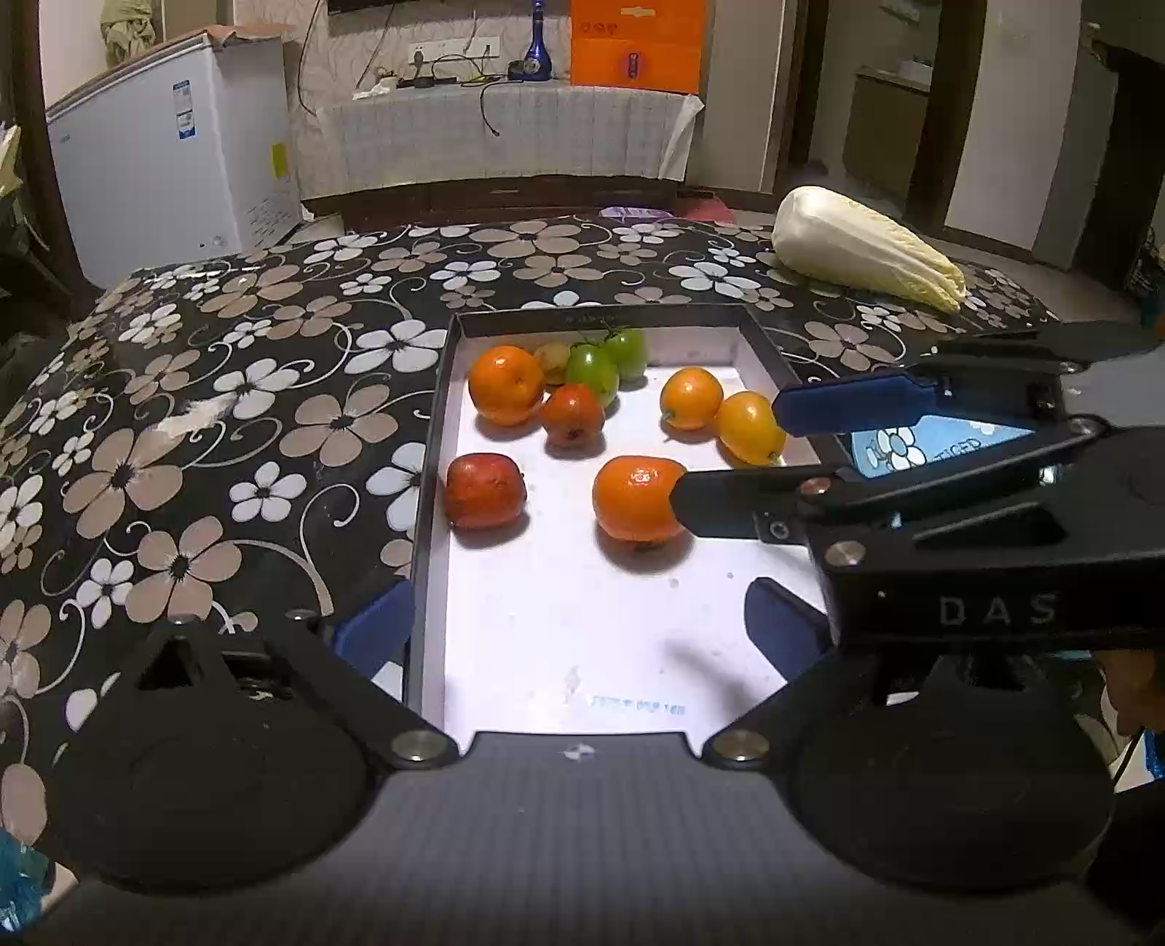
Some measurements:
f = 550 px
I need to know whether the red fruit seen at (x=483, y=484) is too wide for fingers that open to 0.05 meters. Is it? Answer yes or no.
No.
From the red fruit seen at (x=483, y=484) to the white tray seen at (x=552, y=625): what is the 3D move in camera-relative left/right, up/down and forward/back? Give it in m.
Right by 0.028 meters / down by 0.053 meters / back by 0.015 meters.
